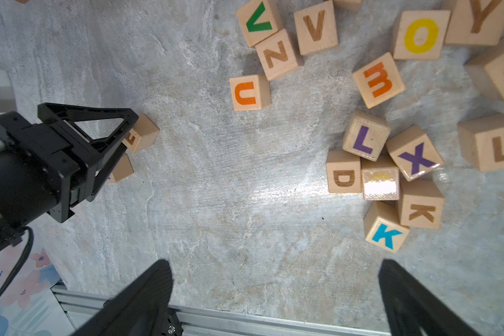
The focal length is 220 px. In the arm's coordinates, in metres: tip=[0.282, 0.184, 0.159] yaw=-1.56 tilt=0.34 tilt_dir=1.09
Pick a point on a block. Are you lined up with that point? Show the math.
Block: at (495, 137)
Spot straight below the gripper: (323, 155)
Error right in the image ≈ 0.123 m
Error up in the image ≈ 0.037 m
Image right, in the arm's axes = (cos(yaw), sin(yaw)) = (cos(-1.56), sin(-1.56)) = (0.011, -1.000)
Image up, in the arm's axes = (-sin(yaw), cos(yaw)) = (1.000, 0.011)
Move = error right · image right + error up · image up = 0.123 · (0.011, -1.000) + 0.037 · (1.000, 0.011) = (0.038, -0.123) m
Goal = tip + move = (0.282, 0.184) + (0.038, -0.123) = (0.320, 0.061) m
Length of the move = √(0.038² + (-0.123)²) = 0.129 m
Lined up (within 0.02 m)? 0.129 ≥ 0.02, so no
